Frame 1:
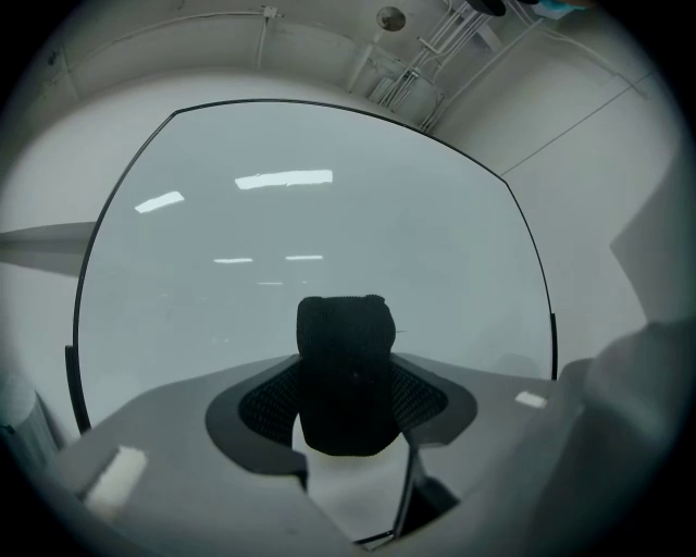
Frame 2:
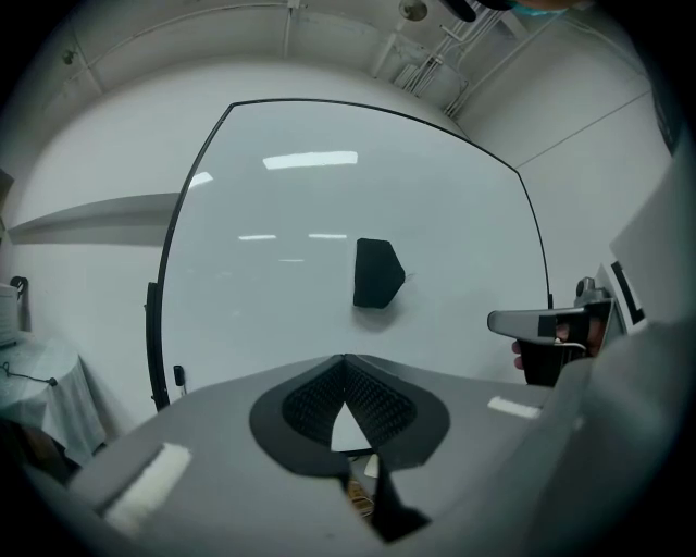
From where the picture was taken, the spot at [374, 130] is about 35.0 cm away.
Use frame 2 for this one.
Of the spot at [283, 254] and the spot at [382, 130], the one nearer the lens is the spot at [283, 254].
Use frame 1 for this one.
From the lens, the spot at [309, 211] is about 19.5 cm away.
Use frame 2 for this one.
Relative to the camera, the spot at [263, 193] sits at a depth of 27.9 cm.
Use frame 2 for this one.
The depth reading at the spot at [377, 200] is 31.2 cm.
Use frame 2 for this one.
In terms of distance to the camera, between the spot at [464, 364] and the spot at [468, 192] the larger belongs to the spot at [468, 192].
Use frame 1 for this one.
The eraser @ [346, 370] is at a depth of 8.5 cm.
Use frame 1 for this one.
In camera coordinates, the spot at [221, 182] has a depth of 17.5 cm.
